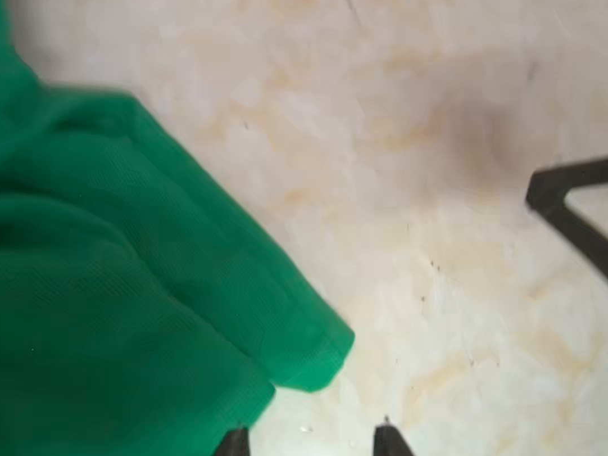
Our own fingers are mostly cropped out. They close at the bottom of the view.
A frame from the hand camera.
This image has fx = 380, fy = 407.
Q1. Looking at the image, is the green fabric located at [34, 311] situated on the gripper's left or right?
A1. left

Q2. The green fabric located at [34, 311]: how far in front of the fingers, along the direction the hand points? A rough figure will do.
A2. 7 cm

